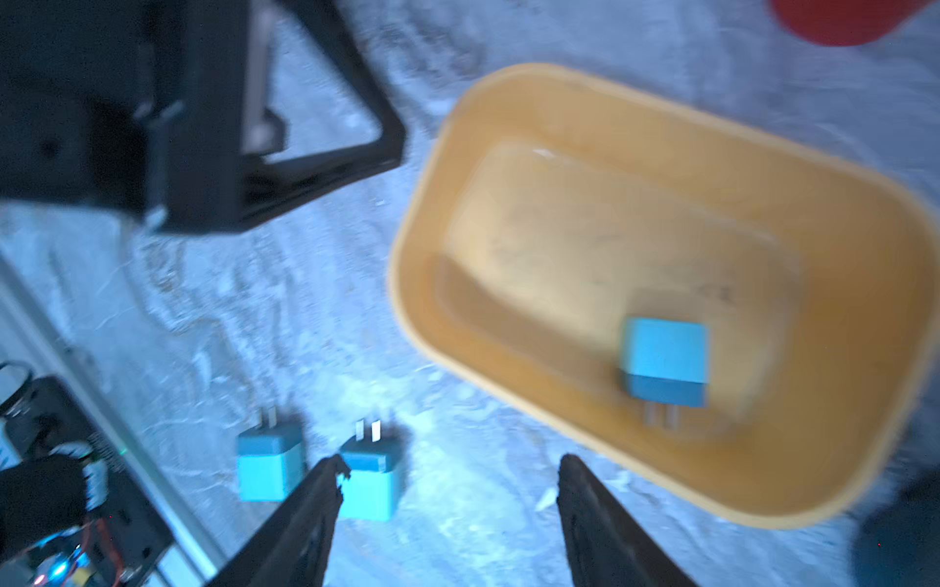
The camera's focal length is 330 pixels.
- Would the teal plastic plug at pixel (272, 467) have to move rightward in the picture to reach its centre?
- yes
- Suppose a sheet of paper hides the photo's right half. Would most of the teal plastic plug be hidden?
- no
